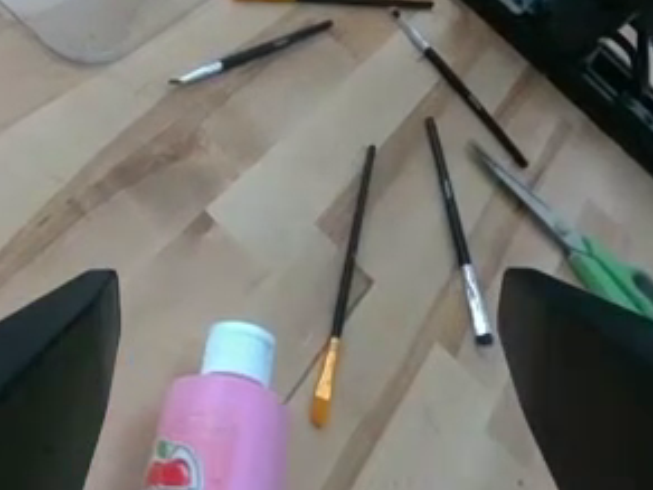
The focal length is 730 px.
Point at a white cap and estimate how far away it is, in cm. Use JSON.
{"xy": [238, 352], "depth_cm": 27.1}
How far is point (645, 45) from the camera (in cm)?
56.9
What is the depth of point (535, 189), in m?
0.48
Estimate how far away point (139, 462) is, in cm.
27.5
